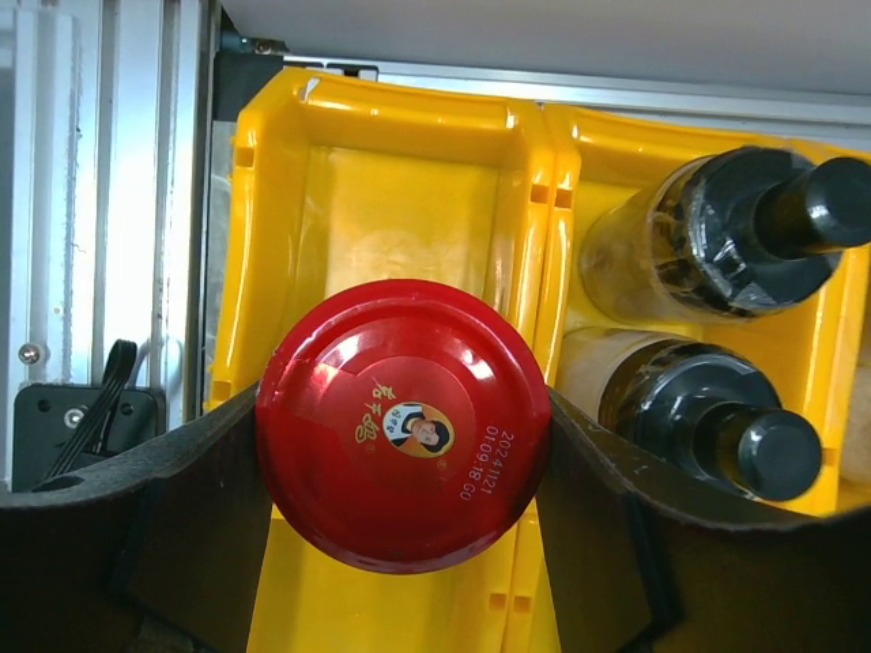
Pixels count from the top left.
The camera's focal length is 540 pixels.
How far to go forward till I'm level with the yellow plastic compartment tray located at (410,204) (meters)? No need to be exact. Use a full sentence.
The axial distance from the jaws to the yellow plastic compartment tray located at (410,204) is 0.14 m.

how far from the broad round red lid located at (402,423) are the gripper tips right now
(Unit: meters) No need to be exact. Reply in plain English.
Straight-line range from the fingertips to the broad round red lid located at (402,423): 0.04 m.

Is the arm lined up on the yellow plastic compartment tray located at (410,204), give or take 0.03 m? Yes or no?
no

